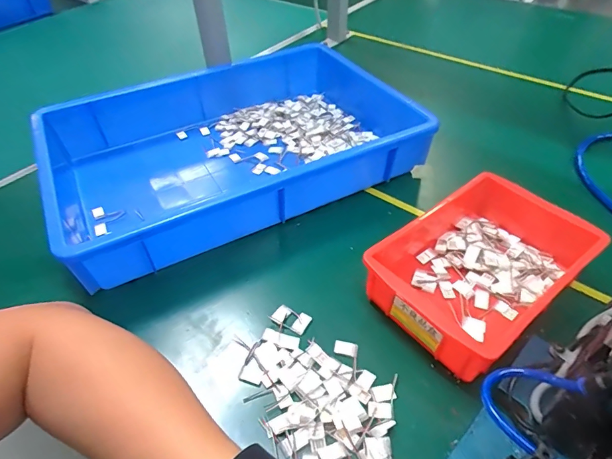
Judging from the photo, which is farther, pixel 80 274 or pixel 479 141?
pixel 479 141

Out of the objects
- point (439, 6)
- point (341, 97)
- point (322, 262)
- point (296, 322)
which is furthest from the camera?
point (439, 6)

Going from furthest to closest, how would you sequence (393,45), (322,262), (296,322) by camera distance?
(393,45)
(322,262)
(296,322)

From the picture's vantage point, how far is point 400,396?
0.332 m

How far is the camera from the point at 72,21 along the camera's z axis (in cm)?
79.3

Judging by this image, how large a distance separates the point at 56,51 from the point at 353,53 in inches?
24.20

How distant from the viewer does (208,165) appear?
0.542 metres

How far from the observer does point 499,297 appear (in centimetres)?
39.0

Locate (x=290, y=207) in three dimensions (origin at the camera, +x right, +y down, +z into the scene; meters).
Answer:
(-0.017, -0.025, 0.450)

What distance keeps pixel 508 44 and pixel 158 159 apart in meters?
0.931

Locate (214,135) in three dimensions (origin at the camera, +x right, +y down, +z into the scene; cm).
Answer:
(-13.2, -13.5, 57.7)

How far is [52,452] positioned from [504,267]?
3.017 ft

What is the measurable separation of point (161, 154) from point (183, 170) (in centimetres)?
4.1

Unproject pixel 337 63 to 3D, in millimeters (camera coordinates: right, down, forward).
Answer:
(47, -247, 602)

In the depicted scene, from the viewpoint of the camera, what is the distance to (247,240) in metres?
0.448

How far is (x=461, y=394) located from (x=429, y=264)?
0.130m

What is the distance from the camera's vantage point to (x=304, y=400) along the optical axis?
0.322m

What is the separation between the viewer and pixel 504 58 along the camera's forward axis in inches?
41.12

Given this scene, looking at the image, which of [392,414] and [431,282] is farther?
[431,282]

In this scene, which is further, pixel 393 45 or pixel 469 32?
pixel 469 32

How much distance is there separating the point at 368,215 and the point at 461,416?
0.240m

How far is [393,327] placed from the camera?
376 millimetres

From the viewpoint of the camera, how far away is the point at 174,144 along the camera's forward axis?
56.1 cm
